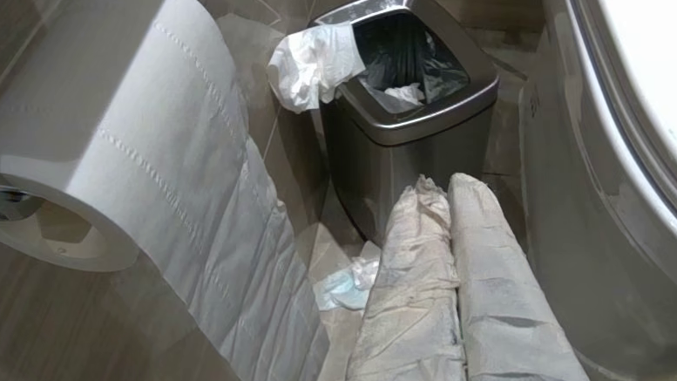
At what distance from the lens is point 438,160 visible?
66.8cm

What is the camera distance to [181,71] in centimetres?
20.6

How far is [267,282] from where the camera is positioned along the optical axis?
31.9cm

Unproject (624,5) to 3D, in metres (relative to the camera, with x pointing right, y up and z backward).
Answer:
(0.236, 0.152, -0.454)

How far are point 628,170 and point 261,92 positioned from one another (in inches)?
13.99

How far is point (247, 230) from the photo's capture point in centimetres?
27.8

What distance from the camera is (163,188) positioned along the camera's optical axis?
0.633 feet

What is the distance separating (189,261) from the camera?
0.713ft

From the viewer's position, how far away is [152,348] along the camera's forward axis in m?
0.41

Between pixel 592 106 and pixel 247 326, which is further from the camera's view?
pixel 592 106

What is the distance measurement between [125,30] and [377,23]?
574mm

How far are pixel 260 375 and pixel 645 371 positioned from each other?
50.7 centimetres

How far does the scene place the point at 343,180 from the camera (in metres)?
0.78

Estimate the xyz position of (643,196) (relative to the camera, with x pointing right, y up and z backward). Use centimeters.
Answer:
(22.0, -0.4, -38.6)

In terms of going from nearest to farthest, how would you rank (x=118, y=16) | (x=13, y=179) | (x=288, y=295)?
(x=13, y=179), (x=118, y=16), (x=288, y=295)

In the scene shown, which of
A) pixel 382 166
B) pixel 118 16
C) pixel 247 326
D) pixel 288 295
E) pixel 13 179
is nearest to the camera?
pixel 13 179

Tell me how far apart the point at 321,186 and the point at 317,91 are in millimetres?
258

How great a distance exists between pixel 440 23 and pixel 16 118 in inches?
23.65

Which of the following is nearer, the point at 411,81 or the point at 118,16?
the point at 118,16

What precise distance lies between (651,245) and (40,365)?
0.40 m

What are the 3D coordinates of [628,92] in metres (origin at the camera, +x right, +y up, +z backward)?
(0.218, 0.073, -0.409)

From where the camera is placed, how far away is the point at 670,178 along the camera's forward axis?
36.8 centimetres

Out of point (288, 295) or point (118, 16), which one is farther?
point (288, 295)
